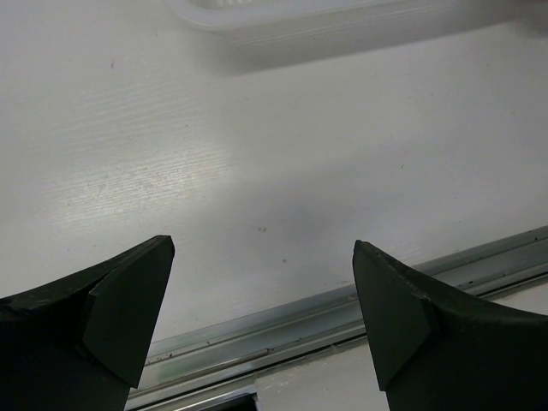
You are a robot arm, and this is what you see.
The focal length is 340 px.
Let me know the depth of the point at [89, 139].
Approximately 0.313m.

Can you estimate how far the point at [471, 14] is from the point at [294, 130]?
Approximately 0.231m.

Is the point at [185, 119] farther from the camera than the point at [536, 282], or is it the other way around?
The point at [536, 282].

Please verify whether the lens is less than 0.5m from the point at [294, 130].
Yes.

